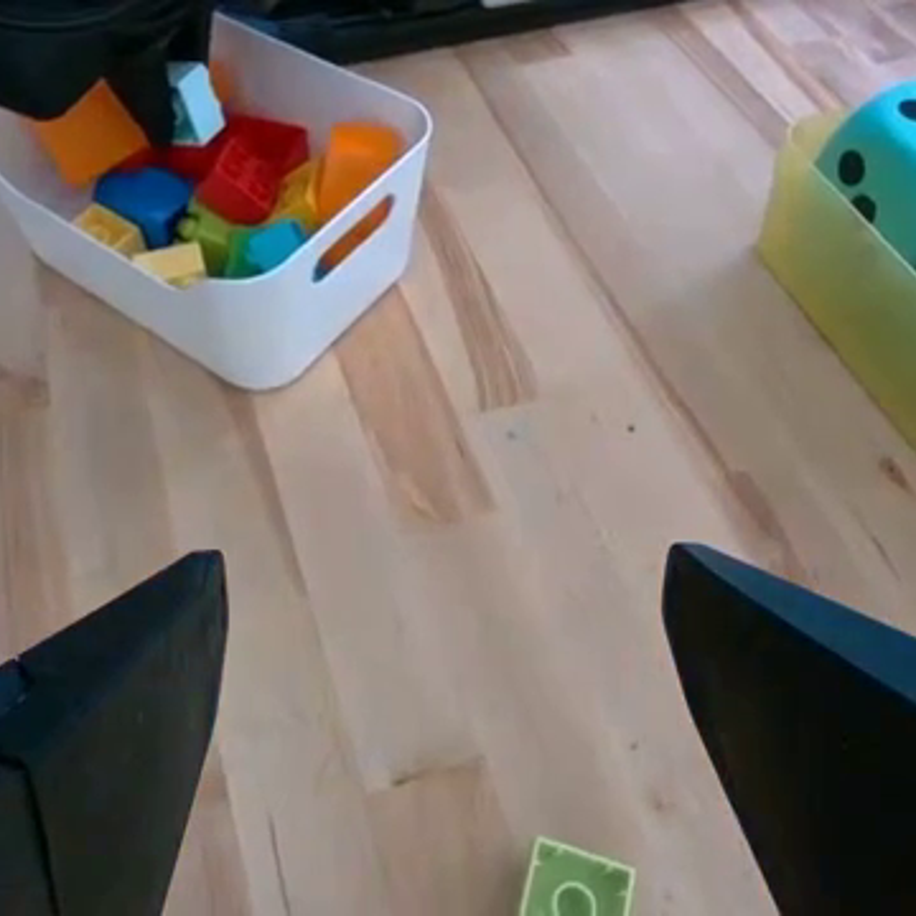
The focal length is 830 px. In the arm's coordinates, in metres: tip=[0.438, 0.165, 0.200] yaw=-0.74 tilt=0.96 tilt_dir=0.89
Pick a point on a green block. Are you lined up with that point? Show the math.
Green block: pixel (563, 868)
Going straight down, the gripper lands at: (464, 848)
Offset right in the image ≈ 0.030 m
Offset up in the image ≈ -0.009 m
Image right, in the arm's axes = (cos(yaw), sin(yaw)) = (cos(-0.74), sin(-0.74)) = (0.738, -0.674)
Image up, in the arm's axes = (-sin(yaw), cos(yaw)) = (0.674, 0.738)
Move = offset right × image right + offset up × image up = 0.030 × (0.738, -0.674) + (-0.009) × (0.674, 0.738) = (0.016, -0.027) m
Goal = tip + move = (0.438, 0.165) + (0.016, -0.027) = (0.454, 0.138) m
Distance to move = √(0.016² + (-0.027)²) = 0.031 m
Lined up (within 0.02 m)? 0.031 ≥ 0.02, so no
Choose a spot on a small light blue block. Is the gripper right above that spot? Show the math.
Small light blue block: pixel (197, 105)
Going straight down, the gripper lands at: (464, 848)
Offset right in the image ≈ -0.109 m
Offset up in the image ≈ 0.301 m
Image right, in the arm's axes = (cos(yaw), sin(yaw)) = (cos(-0.74), sin(-0.74)) = (0.738, -0.674)
Image up, in the arm's axes = (-sin(yaw), cos(yaw)) = (0.674, 0.738)
Move = offset right × image right + offset up × image up = -0.109 × (0.738, -0.674) + 0.301 × (0.674, 0.738) = (0.122, 0.296) m
Goal = tip + move = (0.438, 0.165) + (0.122, 0.296) = (0.560, 0.461) m
Distance to move = √(0.122² + 0.296²) = 0.320 m
Lined up (within 0.02 m)? 0.320 ≥ 0.02, so no
